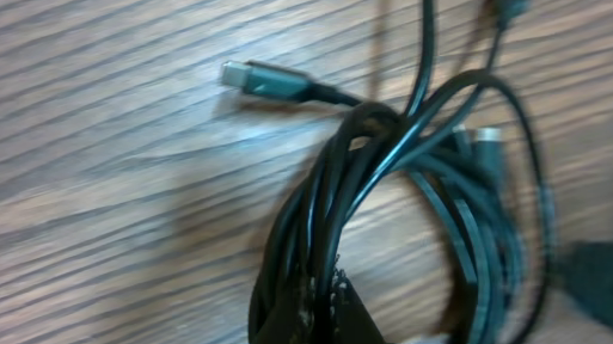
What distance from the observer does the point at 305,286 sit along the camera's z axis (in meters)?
0.084

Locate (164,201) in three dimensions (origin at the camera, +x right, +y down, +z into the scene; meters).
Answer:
(-0.052, 0.011, 0.146)

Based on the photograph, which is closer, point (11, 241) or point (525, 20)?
point (11, 241)

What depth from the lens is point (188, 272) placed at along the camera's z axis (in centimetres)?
14.7

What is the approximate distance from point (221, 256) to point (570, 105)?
175 millimetres

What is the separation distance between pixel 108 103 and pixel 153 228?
0.049m

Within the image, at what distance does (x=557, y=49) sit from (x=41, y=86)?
0.729 feet

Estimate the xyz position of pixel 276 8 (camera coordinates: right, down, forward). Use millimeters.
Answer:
(-12, -67, 157)

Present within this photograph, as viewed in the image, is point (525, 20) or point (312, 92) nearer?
point (312, 92)

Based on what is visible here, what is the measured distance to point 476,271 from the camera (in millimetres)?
156

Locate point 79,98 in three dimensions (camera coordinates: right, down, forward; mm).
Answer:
(-82, -27, 143)

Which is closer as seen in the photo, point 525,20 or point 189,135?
point 189,135

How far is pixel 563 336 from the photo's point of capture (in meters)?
0.173

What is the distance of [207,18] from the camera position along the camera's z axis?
0.152 meters

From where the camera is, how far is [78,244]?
0.141m

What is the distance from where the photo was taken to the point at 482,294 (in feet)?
0.508

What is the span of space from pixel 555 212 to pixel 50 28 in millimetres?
223

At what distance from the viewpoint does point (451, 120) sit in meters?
0.156

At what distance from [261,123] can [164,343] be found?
8.8cm

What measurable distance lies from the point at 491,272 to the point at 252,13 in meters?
0.143

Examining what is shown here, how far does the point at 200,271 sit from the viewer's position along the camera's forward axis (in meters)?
0.147
